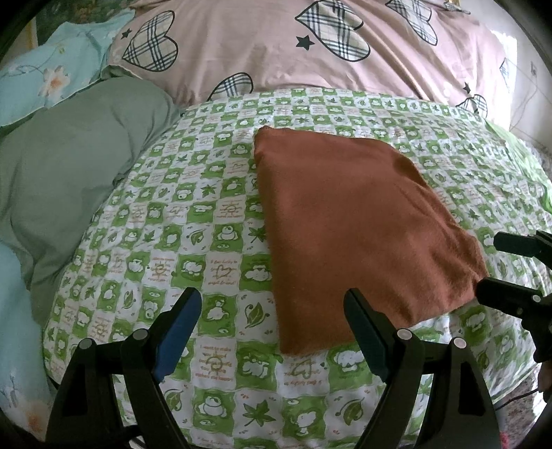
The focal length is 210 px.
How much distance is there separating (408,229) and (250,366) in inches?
8.31

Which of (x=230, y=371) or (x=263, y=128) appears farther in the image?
(x=263, y=128)

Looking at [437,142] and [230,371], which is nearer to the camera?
[230,371]

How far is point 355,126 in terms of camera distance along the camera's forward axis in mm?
403

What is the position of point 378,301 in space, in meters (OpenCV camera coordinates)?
(0.089, 0.065, 0.161)

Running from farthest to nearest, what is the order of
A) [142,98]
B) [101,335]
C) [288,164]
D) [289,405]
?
1. [142,98]
2. [288,164]
3. [101,335]
4. [289,405]

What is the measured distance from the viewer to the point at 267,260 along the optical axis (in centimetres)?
23.2

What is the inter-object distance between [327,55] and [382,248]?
1.683 ft

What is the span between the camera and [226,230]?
0.264m

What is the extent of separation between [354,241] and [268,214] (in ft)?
0.328

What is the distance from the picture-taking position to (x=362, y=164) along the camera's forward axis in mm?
286

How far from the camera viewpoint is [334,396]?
131mm

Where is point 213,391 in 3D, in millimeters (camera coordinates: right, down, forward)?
(-54, 145, 140)

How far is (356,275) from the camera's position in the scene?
179 mm

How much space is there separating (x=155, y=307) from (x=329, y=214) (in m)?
0.219

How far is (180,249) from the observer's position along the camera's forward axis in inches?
9.78

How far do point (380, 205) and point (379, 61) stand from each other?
49.9 centimetres

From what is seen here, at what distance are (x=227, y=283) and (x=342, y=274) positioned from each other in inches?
4.60

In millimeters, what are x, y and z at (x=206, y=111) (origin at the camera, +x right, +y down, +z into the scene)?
(-181, -298, 486)

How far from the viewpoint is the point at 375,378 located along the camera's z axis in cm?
13.4

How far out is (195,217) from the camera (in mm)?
283

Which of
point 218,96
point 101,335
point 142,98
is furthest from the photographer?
point 218,96

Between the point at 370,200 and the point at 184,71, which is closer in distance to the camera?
the point at 370,200
